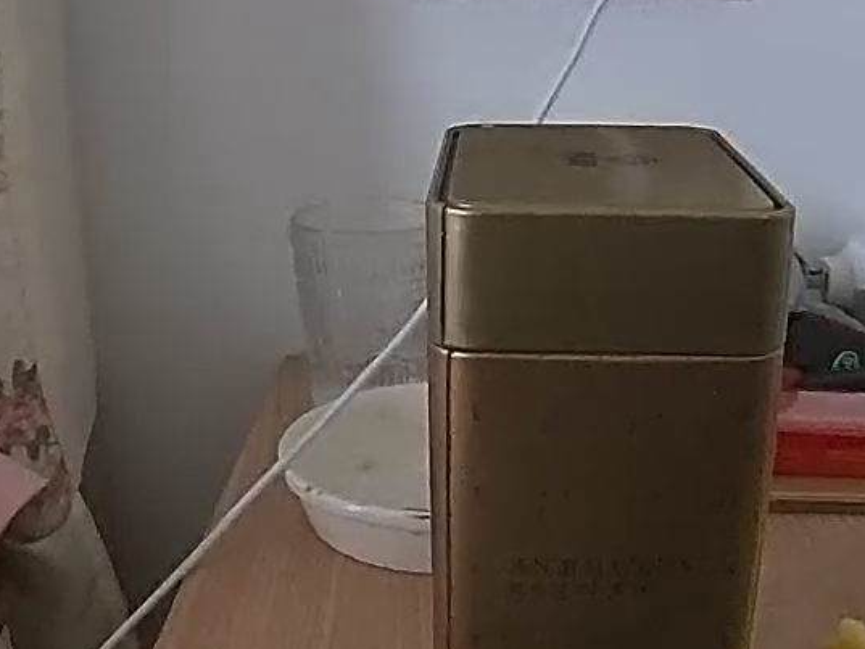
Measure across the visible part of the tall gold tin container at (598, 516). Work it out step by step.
Real size ≈ 7.0 cm
Edges: (430, 512), (765, 512)
Size in the image = 765 - 430 = 335 px
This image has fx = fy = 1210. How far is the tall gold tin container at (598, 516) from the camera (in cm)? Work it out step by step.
Distance from the camera = focal length · real size / size in the image = 1210 · 7.0 / 335 = 25.3 cm
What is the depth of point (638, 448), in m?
0.24
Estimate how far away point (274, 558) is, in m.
0.47
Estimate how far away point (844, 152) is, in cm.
60.2
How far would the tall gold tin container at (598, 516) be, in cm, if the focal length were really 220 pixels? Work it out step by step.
Distance from the camera = focal length · real size / size in the image = 220 · 7.0 / 335 = 4.6 cm
